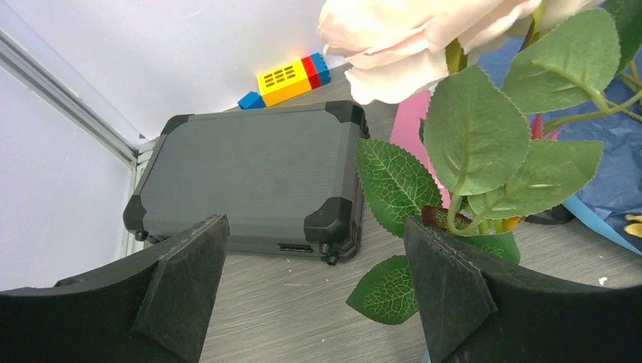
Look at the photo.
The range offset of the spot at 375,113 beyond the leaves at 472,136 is 47 centimeters.
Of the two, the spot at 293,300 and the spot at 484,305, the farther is the spot at 293,300.
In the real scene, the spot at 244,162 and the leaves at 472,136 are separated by 39 centimeters, point to point.
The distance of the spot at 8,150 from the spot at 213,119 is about 29 centimeters.
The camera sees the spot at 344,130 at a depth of 43 centimeters.
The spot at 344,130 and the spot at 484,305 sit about 37 centimeters from each other.
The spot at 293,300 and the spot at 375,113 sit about 34 centimeters from each other.
